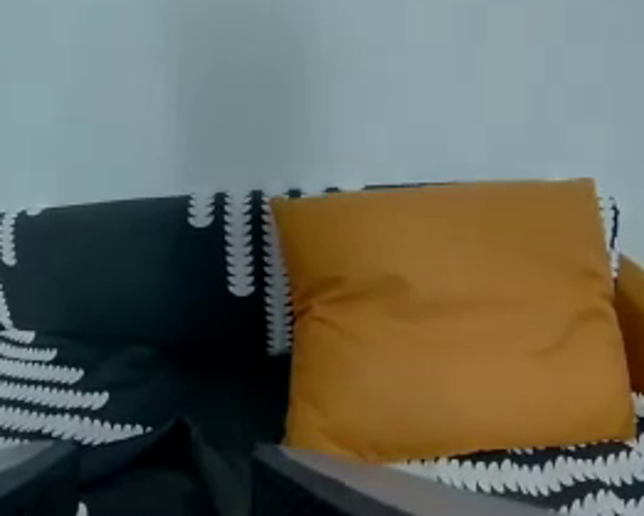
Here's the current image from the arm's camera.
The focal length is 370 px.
Give the pixel coordinates of a cushion.

(455, 319)

Say the depth of the surface at (450, 28). In centimetres, please. Round it.

57

